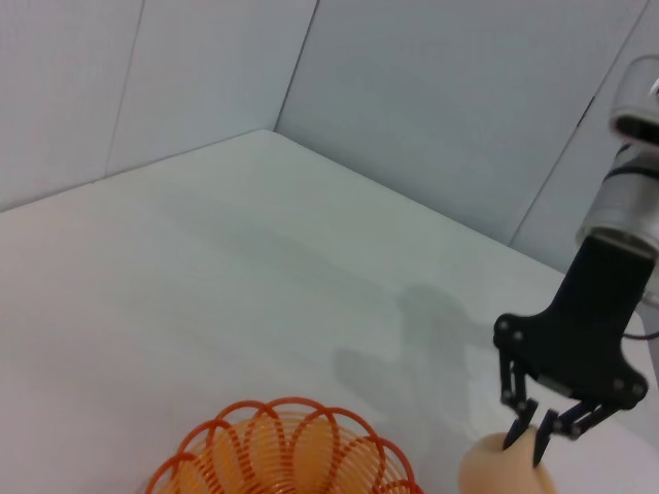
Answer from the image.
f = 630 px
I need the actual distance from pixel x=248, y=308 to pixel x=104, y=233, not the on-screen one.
14.0cm
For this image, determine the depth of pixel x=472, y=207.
88.8cm
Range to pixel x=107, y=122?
57.0cm
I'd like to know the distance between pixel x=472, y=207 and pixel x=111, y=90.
52.5cm
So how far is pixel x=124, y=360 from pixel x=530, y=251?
62.7cm
